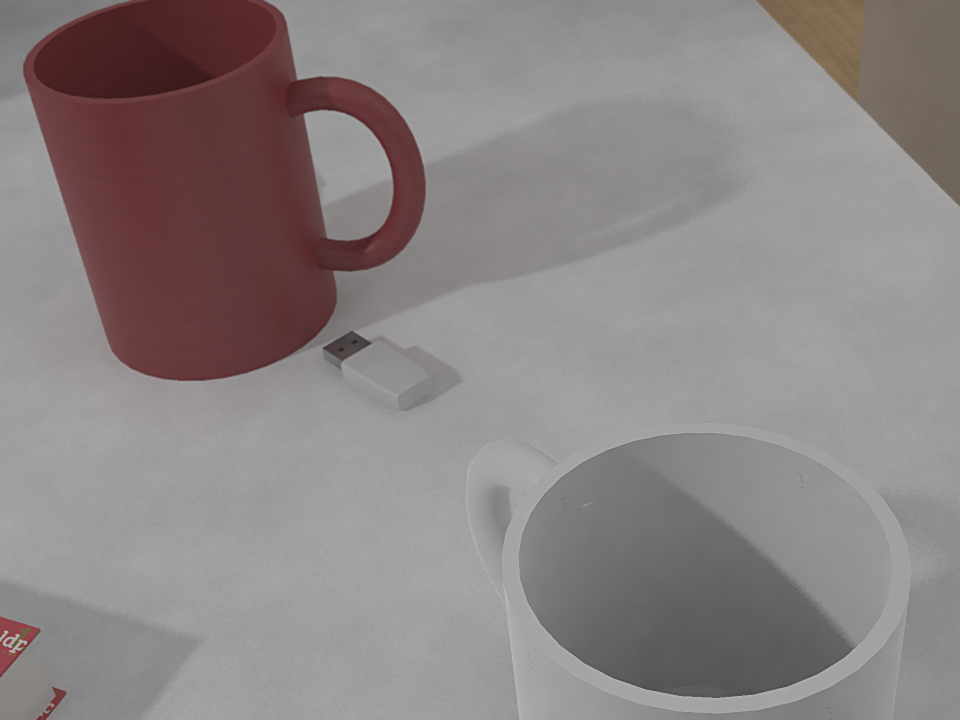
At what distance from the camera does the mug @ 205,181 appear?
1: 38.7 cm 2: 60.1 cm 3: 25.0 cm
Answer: 1
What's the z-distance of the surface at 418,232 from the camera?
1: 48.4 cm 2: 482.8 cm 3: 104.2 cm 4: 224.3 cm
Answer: 1
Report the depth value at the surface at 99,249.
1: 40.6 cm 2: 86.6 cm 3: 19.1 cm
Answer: 1
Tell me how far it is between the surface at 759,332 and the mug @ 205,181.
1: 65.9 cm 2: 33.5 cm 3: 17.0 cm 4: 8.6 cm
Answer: 3
